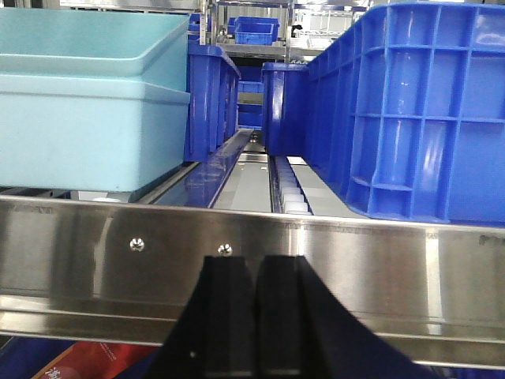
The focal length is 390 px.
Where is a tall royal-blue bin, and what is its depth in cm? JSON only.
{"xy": [213, 74], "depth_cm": 59.6}
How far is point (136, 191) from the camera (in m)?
0.390
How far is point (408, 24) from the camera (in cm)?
28.4
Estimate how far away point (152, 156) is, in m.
0.413
